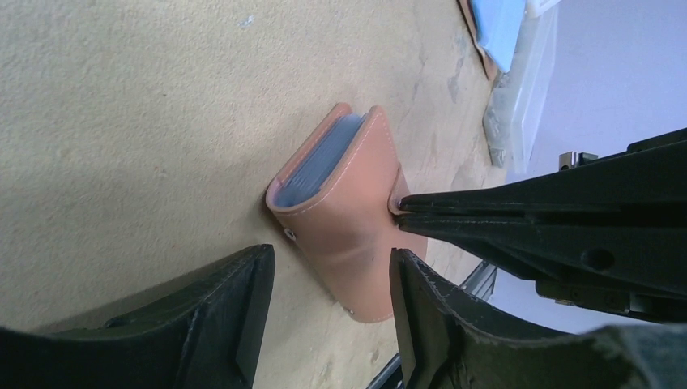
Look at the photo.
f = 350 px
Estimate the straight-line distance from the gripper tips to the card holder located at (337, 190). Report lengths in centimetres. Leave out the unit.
2.9
